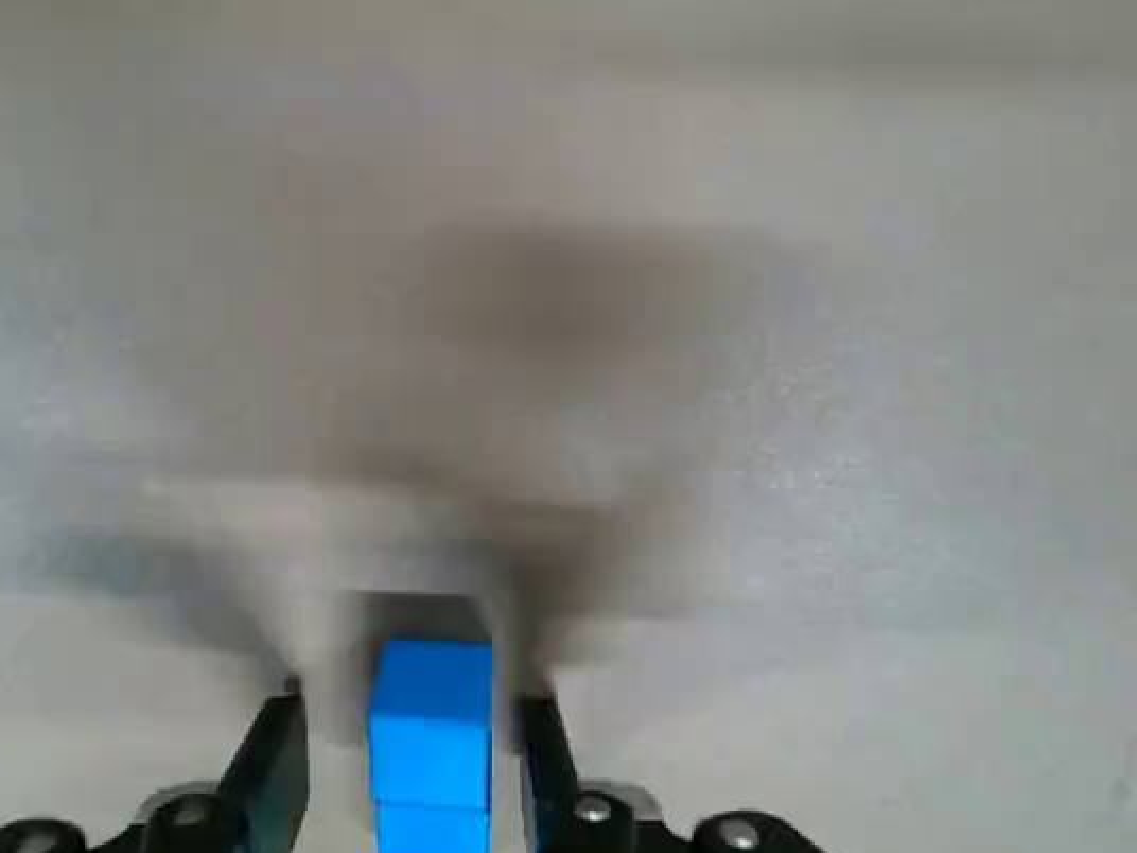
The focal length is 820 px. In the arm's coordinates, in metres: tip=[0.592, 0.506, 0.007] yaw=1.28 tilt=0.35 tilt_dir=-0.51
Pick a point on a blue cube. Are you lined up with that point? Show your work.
Blue cube: pixel (431, 718)
Spot straight below the gripper: (415, 728)
Error right in the picture: about 0.006 m
Error up in the picture: about 0.023 m
Picture right, in the arm's axes = (cos(yaw), sin(yaw)) = (cos(1.28), sin(1.28)) = (0.287, 0.958)
Picture up, in the arm's axes = (-sin(yaw), cos(yaw)) = (-0.958, 0.287)
Move = error right * picture right + error up * picture up = 0.006 * (0.287, 0.958) + 0.023 * (-0.958, 0.287) = (-0.020, 0.012) m
Goal = tip + move = (0.592, 0.506) + (-0.020, 0.012) = (0.572, 0.518) m
Distance to move = sqrt((-0.020)^2 + 0.012^2) = 0.023 m
Lined up (within 0.02 m)? 0.023 >= 0.02, so no
